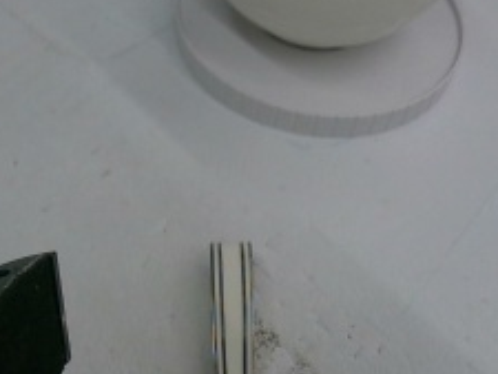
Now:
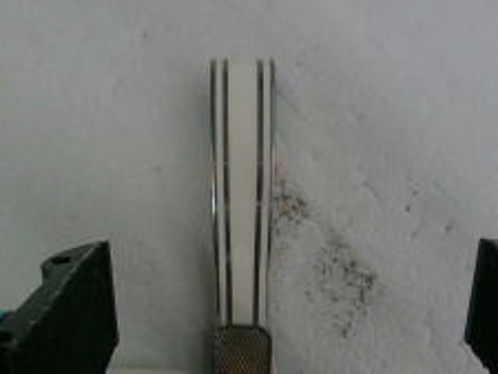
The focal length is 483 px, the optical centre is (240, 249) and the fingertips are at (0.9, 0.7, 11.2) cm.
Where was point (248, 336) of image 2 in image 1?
out of view
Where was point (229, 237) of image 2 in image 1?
[224, 355]
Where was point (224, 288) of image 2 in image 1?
out of view
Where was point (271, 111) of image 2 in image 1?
[250, 274]
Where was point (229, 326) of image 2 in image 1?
out of view
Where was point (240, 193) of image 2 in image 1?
[231, 326]
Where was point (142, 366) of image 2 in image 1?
out of view
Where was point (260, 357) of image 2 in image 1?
out of view
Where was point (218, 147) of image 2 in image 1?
[216, 296]
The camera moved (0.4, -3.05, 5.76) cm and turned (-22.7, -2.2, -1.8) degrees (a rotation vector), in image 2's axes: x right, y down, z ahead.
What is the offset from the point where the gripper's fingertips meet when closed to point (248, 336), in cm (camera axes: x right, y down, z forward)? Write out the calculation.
Same point in image 1: out of view, so can't triangulate
Estimated depth ≈ 13.1 cm
Right of the camera = (x - centre x) × depth / focal length = (248 - 240) × 13.1 / 483 = 0.2 cm
Down from the camera = (y - centre y) × depth / focal length = (336 - 249) × 13.1 / 483 = 2.4 cm
From the fingertips = (right, down, depth) - fingertips = (0.2, 2.4, 13.1) - (0.9, 0.7, 11.2) = (-0.7, 1.7, 1.9) cm
Is that point where the fingertips would close? no
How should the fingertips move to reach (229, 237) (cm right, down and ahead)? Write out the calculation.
Same point in image 1: (224, 355)
Lens distortion: small
Corrected for the turn = (224, 355) rotated by (22.7, 2.2, 1.8) degrees = (243, 161)
Disparity in y = 161 - 237 = -76 px
Pixels from centre = 161 - 249 = -88 px
Depth = (focal length × move down - pixels from centre × move ahead) / disparity = (483 × (-3.05) - (-88) × 5.76) / (-76) = (-1473.15 - (-506.88)) / (-76) = -966.27 / (-76) = 12.7 cm
Right of the camera = (x - centre x) × depth / focal length = (229 - 240) × 12.7 / 483 = -0.3 cm
Down from the camera = (y - centre y) × depth / focal length = (237 - 249) × 12.7 / 483 = -0.3 cm
From the fingertips = (right, down, depth) - fingertips = (-0.3, -0.3, 12.7) - (0.9, 0.7, 11.2) = (-1.2, -1.0, 1.5) cm
Is that point where the fingertips would close? no
